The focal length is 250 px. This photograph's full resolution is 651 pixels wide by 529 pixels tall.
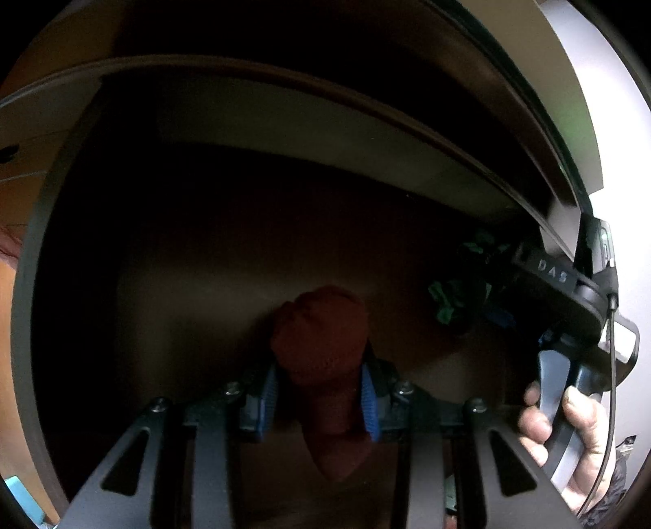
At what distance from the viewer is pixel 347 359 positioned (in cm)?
8.5

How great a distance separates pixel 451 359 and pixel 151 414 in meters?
0.24

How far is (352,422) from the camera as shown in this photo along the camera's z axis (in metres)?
0.09

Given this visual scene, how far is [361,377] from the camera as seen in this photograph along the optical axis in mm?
92

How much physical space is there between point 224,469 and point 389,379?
0.07 metres

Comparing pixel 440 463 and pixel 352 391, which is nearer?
pixel 440 463

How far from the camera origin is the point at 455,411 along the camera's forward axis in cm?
6.5

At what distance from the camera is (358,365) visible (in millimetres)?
90

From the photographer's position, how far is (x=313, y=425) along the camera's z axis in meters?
0.09

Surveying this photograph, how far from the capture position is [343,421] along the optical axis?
0.292ft

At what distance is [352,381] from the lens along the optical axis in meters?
0.09

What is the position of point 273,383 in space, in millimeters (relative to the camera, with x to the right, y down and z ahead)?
(-18, 42, 90)

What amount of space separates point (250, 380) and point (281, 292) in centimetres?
7.3

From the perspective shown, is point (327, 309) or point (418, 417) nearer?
point (418, 417)

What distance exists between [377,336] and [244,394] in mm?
121

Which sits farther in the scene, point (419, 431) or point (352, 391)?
point (352, 391)

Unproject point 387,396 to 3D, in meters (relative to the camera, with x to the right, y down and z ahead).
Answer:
(0.022, 0.039, 0.072)
